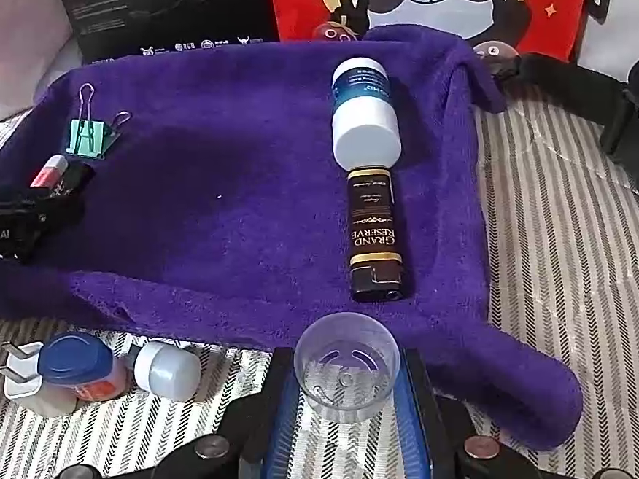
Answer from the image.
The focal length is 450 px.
Can you estimate how wide the small white bottle at <367, 138> actually is? Report lengths in centimetres.

About 3.3 cm

What is the direct line distance between the small white-capped container at <164, 369> and the small white bottle at <367, 138>? Report lengths in centimetres.

About 14.7 cm

Would you say the small white bottle at <367, 138> or the small white-capped container at <164, 369> is farther from the camera?

The small white bottle

